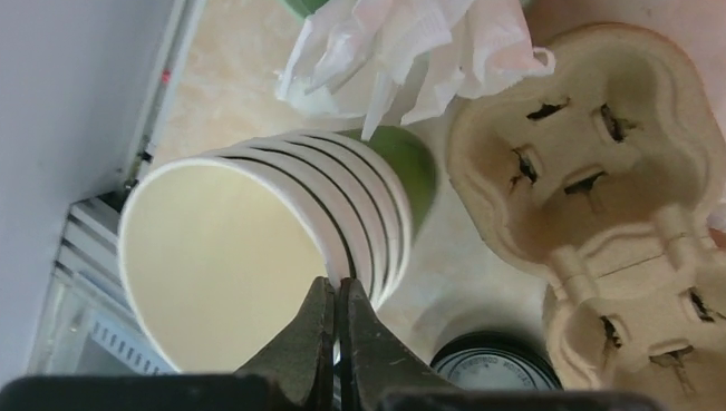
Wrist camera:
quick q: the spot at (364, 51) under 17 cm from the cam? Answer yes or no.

Yes

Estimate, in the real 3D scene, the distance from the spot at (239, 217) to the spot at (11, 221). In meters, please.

~0.288 m

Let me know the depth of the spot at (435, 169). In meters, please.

~0.319 m

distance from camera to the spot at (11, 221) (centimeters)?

~37.2 cm

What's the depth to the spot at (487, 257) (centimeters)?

~32.7 cm

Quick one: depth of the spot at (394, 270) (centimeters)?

~18.9 cm

